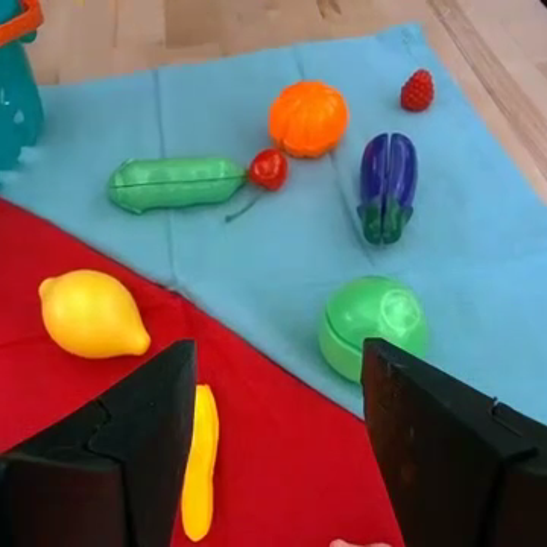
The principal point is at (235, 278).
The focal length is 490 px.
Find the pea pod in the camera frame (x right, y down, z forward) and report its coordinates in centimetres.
[-3.6, -5.7, 29.8]

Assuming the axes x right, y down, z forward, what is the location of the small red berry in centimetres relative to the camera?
[12.6, -12.9, 33.7]

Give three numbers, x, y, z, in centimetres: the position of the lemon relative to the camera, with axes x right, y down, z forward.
[-6.8, 1.7, 23.8]

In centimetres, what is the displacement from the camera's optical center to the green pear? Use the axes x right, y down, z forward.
[6.0, 1.9, 21.3]

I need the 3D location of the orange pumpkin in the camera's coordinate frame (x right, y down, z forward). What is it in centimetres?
[4.6, -10.2, 31.1]

